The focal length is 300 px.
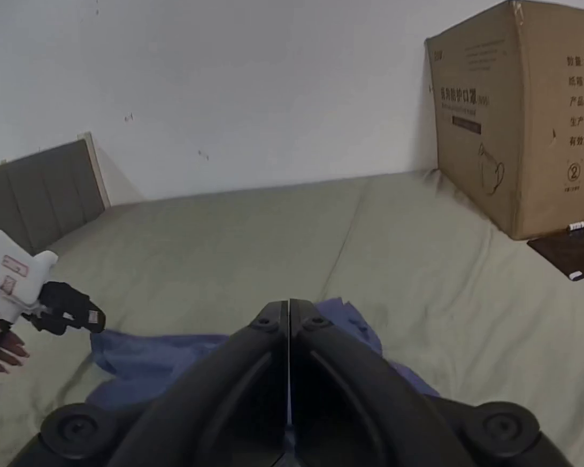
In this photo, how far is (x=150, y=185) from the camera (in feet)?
4.218

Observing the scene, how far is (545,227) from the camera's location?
52.6 cm

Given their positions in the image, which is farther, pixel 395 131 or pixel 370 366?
pixel 395 131

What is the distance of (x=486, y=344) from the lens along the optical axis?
0.352 m

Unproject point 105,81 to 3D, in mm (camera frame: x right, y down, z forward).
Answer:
(-863, -661, 1086)

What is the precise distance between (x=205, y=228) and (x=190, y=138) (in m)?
0.484

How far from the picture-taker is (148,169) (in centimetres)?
125.1

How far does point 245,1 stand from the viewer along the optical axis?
2.929ft

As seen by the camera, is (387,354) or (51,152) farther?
(51,152)

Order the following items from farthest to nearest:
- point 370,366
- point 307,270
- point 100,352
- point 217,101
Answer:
point 217,101, point 307,270, point 100,352, point 370,366

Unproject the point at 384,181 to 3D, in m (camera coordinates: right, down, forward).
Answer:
(0.327, -0.178, 1.030)

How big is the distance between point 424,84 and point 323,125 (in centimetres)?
41.7

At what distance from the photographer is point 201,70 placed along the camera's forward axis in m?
1.034

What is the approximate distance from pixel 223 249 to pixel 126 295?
263 mm

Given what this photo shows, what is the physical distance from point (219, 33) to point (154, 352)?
42.85 inches

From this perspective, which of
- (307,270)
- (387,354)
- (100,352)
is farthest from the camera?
(307,270)

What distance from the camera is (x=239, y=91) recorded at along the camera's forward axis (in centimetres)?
105.7

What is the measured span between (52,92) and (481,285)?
189.5 cm

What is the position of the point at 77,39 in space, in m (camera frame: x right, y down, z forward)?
(-1.048, -0.880, 1.000)

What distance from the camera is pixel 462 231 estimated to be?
2.066 ft

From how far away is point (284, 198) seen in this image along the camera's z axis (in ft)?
3.397

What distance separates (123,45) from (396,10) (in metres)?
1.145

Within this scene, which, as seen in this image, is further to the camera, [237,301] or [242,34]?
[242,34]
